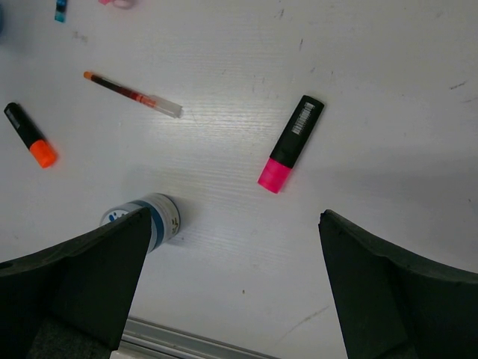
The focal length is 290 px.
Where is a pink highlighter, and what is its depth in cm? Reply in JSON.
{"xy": [286, 152], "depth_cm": 30.5}
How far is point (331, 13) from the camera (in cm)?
28.3
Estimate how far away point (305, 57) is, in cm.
29.7
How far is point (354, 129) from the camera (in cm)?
29.4
